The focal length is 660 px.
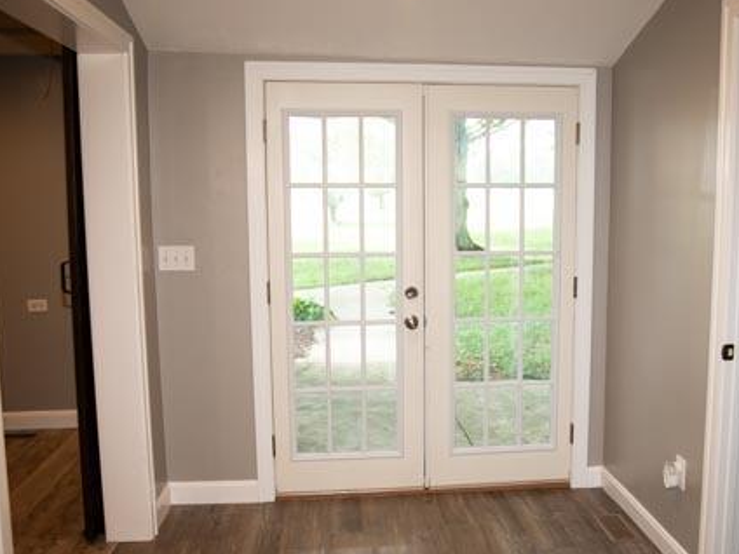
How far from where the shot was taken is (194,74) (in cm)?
313

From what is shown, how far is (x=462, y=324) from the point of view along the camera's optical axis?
10.8 ft

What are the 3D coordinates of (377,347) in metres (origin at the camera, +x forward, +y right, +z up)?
(3.30, 0.05, -0.35)

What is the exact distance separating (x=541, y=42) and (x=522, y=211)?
0.79m

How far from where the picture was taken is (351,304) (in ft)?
10.7

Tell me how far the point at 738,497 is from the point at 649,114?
63.5 inches

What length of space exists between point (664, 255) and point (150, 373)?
2322 mm

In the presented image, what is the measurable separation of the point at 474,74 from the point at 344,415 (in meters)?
1.79

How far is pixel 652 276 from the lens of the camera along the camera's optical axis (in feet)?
9.12

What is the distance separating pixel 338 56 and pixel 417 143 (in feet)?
1.75

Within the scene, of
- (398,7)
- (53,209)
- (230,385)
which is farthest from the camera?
(53,209)

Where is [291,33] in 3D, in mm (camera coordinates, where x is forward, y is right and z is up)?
(2948, -330, 1061)

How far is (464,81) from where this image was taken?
3.14 metres

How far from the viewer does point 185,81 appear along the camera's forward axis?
3.13 m

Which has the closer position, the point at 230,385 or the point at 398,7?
the point at 398,7

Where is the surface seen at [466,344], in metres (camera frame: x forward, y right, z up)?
(3.30, 0.49, -0.34)

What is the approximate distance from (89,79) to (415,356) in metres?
1.86

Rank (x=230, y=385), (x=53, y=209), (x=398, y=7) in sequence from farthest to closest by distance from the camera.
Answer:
(x=53, y=209) > (x=230, y=385) > (x=398, y=7)

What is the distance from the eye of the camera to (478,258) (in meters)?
3.24

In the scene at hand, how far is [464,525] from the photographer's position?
2997mm

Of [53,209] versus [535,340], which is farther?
[53,209]

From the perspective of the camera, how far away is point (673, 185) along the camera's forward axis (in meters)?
2.59
